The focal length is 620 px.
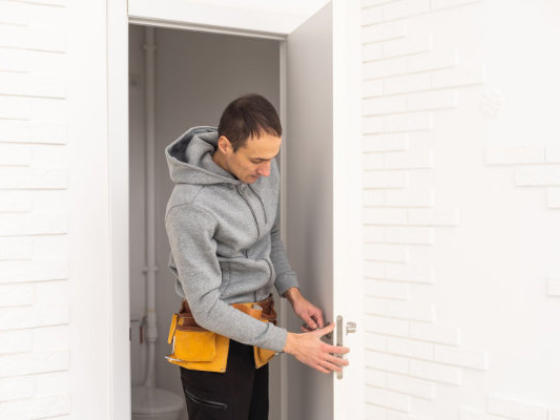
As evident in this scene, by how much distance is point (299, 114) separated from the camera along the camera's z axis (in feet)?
6.81

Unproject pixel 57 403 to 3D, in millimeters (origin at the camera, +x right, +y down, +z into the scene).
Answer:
(-685, 596, 1880)

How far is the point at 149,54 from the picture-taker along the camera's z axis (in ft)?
11.5

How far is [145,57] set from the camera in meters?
3.53

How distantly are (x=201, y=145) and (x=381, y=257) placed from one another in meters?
0.77

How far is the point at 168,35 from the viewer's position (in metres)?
3.56

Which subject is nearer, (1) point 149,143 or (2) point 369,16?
(2) point 369,16

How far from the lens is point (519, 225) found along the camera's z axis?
5.95ft

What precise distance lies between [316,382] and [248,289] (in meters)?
0.38

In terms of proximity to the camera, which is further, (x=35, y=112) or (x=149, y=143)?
(x=149, y=143)

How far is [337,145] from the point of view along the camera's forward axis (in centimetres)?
167

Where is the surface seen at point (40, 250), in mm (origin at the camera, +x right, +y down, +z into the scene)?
(-726, 123, 1851)

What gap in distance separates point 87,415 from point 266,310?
67 centimetres

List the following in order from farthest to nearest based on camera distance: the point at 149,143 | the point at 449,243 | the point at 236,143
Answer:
the point at 149,143 > the point at 449,243 > the point at 236,143

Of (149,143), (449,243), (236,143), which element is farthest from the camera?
(149,143)

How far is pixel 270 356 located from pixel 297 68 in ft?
3.16

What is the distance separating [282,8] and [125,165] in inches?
31.5

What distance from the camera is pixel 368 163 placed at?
2146 millimetres

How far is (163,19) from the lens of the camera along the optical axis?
2.04m

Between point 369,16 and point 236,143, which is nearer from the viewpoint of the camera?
point 236,143

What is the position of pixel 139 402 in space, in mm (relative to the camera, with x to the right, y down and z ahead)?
(-702, 962, 3056)

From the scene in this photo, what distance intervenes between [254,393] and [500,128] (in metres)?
1.09

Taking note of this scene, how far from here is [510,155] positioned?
1.82 meters
